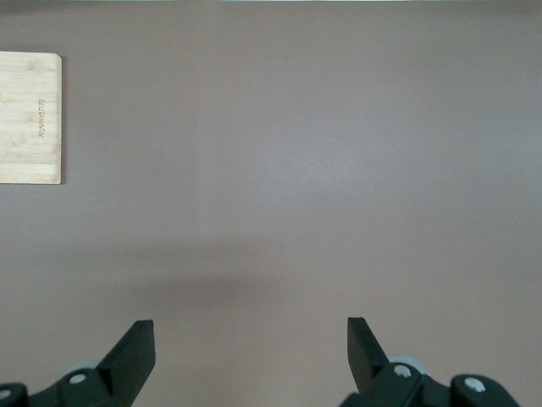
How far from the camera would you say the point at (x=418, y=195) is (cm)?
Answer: 63.0 centimetres.
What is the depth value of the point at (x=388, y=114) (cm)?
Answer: 62.4 centimetres from the camera.
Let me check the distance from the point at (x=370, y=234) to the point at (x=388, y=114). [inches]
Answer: Straight line: 9.2 inches.
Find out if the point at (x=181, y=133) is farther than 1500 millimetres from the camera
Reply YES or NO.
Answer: NO.
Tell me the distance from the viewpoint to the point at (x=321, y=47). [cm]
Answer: Somewhere near 61.7 centimetres.
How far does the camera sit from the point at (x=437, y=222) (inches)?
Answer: That's 24.9 inches.
